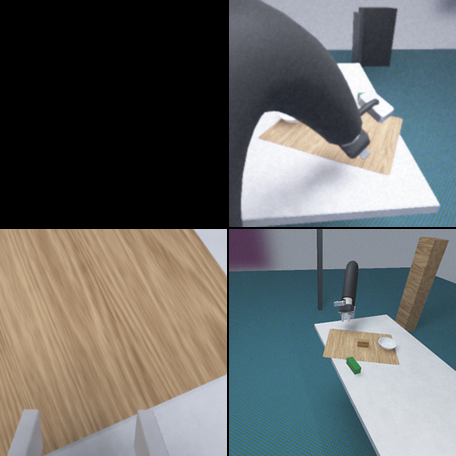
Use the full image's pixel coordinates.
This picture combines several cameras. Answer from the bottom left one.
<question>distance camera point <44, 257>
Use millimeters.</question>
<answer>199 mm</answer>
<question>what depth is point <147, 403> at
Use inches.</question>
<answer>6.4 in</answer>
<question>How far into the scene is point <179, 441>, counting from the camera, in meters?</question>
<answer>0.156 m</answer>
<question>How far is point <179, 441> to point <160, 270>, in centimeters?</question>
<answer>10.9 cm</answer>
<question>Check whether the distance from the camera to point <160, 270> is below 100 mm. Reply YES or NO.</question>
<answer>NO</answer>
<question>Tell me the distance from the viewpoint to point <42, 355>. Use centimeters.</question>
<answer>18.5 cm</answer>
